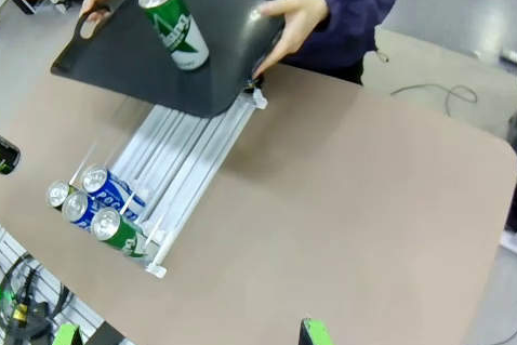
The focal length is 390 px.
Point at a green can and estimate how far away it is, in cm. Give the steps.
Pixel: (111, 228)
Endpoints: (115, 248), (133, 222)
Span in pixels = √((133 - 115)² + (248 - 222)²) = 32 px
Actual span ≈ 4.8 cm
Depth = focal length · actual span / span in pixels = 390 · 4.8 / 32 = 58.5 cm
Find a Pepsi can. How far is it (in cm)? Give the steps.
Pixel: (100, 183)
Endpoints: (103, 203), (121, 180)
Span in pixels = √((121 - 103)² + (203 - 180)²) = 29 px
Actual span ≈ 4.8 cm
Depth = focal length · actual span / span in pixels = 390 · 4.8 / 29 = 64.6 cm
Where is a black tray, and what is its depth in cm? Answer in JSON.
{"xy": [124, 58], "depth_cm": 64.2}
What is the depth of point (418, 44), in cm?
164.4
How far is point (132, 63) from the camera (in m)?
0.630
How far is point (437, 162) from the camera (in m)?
0.558
